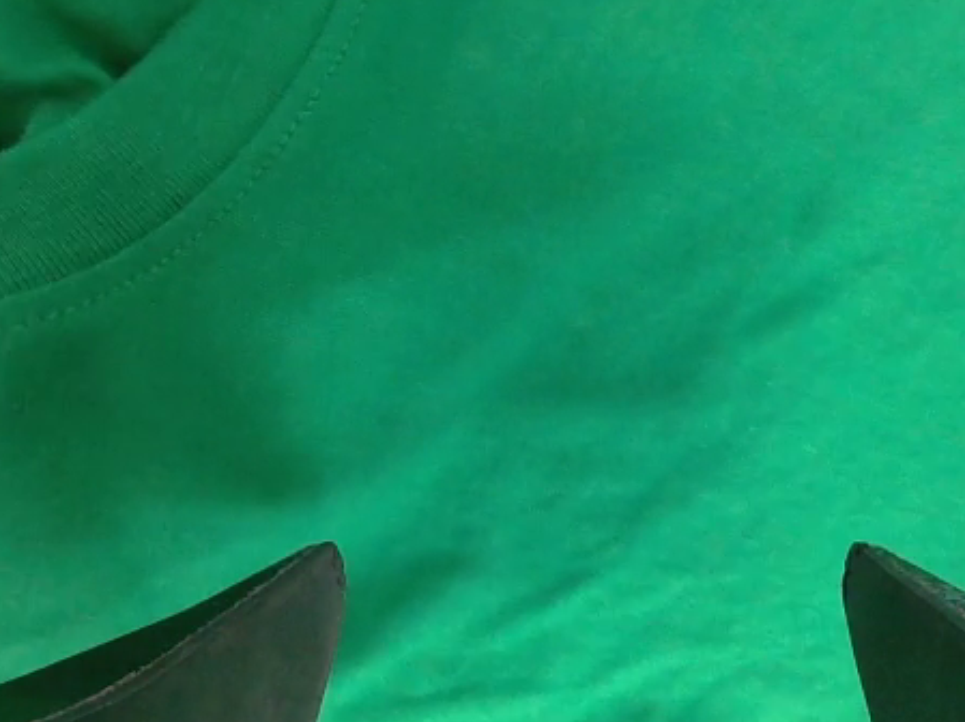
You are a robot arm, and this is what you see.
<question>Where in the image do you see the ribbed collar, and how far from the camera (in centimetres)? Answer in JSON.</question>
<answer>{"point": [61, 218], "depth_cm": 13.8}</answer>
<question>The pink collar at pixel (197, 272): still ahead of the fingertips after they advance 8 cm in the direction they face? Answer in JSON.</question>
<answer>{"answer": null}</answer>
